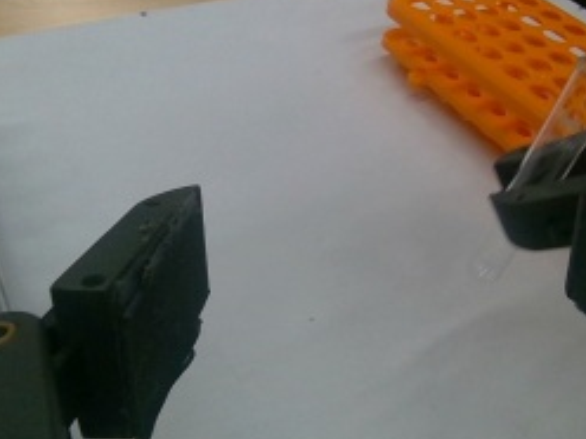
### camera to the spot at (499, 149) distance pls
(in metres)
0.320 metres

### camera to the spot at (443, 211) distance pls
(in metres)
0.282 metres

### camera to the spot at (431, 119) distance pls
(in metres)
0.336 metres

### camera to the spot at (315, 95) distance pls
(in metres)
0.343 metres

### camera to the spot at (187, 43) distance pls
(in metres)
0.372 metres

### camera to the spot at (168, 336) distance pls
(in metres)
0.086 metres

